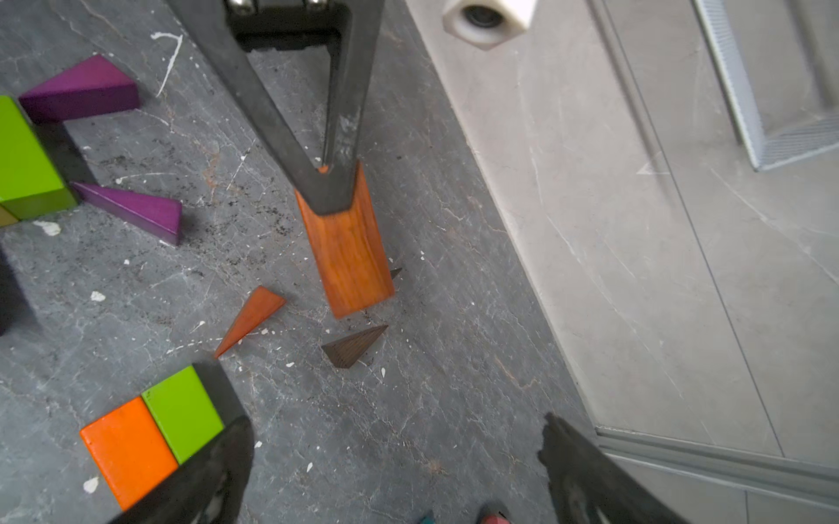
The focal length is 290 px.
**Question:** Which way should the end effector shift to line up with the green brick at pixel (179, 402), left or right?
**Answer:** left

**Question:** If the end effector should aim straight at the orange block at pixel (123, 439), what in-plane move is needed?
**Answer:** left 17.0 cm, down 8.0 cm

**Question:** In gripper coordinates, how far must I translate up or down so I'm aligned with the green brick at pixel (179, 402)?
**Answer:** down 7.7 cm

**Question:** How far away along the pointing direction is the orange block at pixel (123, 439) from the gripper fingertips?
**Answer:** 5.0 cm

